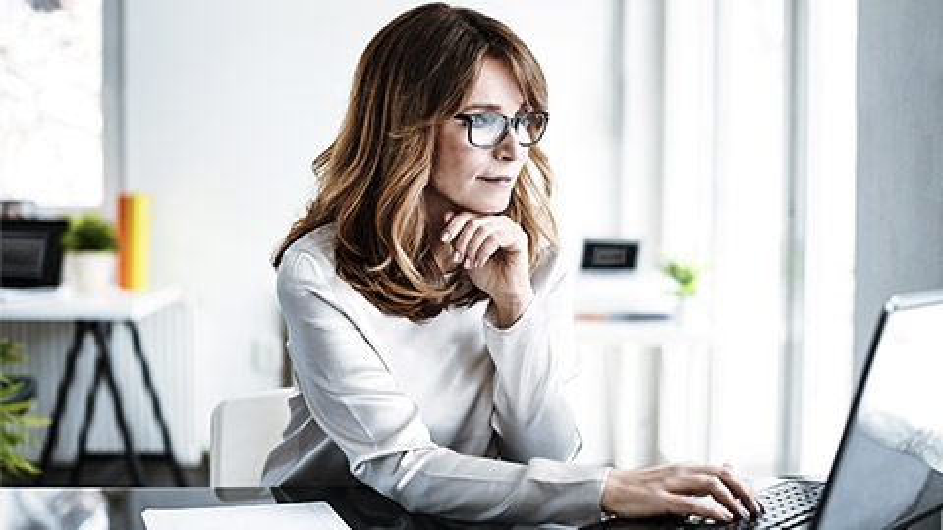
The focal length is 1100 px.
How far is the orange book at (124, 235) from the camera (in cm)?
389.8
